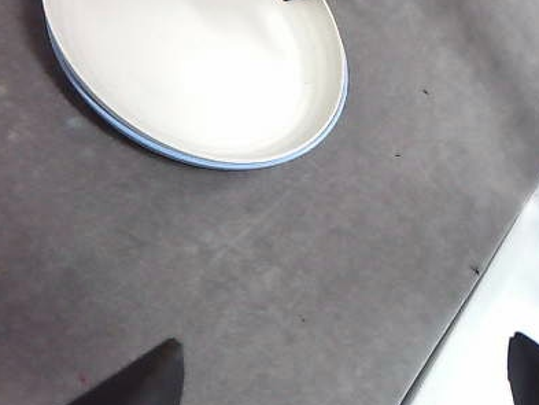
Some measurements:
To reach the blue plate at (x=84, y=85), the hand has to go left.
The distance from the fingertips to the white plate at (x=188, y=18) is 369 mm.
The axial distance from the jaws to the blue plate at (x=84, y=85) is 251 mm.
